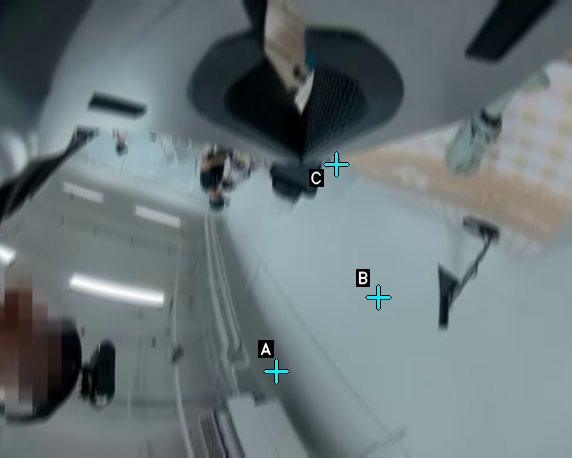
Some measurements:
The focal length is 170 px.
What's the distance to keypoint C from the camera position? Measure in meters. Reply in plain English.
Somewhere near 1.91 meters.

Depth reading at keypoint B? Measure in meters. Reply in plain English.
1.11 meters or so.

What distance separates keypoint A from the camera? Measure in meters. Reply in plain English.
Keypoint A sits about 1.66 meters away.

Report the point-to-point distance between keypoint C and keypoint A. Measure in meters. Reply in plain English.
Approximately 2.50 meters.

